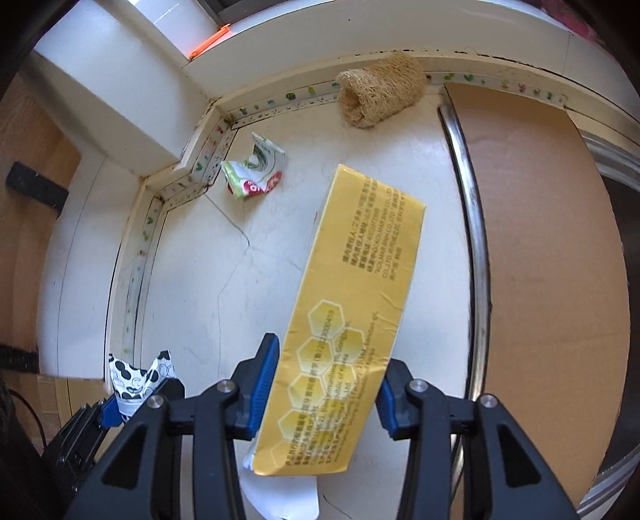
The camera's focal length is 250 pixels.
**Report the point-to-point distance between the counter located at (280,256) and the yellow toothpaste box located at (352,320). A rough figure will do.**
That's roughly 12 cm.

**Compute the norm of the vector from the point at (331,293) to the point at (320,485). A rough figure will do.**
That's roughly 16 cm.

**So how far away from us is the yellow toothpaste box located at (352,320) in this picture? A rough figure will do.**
8 cm or so.

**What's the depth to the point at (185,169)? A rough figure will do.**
Estimated at 21 cm.

